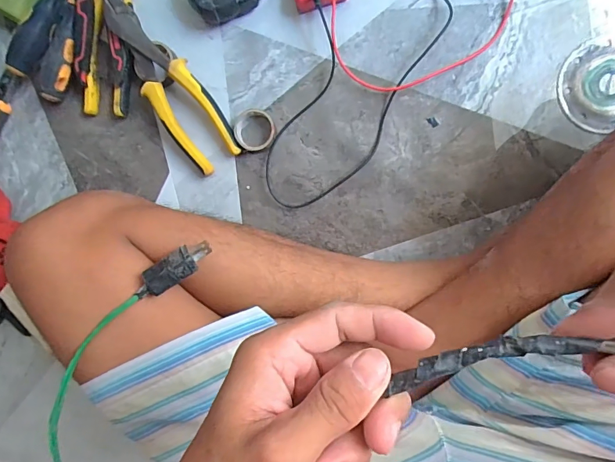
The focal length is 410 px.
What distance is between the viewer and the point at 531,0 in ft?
1.375

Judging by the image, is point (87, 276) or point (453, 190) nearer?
point (87, 276)

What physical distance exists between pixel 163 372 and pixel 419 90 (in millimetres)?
365

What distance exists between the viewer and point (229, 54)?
1.486ft

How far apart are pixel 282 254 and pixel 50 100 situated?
0.334 metres

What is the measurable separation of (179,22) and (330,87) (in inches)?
7.20

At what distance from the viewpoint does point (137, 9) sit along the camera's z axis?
1.466ft

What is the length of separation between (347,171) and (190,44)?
22.3 cm

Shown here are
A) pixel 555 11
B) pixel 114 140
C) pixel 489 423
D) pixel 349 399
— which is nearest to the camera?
pixel 349 399

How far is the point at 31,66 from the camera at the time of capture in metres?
0.444

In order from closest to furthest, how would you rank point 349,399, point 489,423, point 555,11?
1. point 349,399
2. point 489,423
3. point 555,11

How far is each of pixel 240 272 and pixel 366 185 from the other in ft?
0.565

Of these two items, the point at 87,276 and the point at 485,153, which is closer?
the point at 87,276

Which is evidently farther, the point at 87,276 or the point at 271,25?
the point at 271,25

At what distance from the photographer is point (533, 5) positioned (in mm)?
420

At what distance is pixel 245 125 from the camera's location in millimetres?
455

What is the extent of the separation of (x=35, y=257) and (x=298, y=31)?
0.336m

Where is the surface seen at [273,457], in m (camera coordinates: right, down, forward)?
(-0.013, 0.084, 0.153)

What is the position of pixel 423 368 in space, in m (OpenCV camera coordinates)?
(0.048, 0.058, 0.175)

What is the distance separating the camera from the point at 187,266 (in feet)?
1.062

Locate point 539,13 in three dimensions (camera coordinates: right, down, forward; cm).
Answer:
(22.8, -21.5, 42.0)

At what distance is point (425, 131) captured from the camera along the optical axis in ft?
1.442

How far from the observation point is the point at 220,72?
1.493 ft
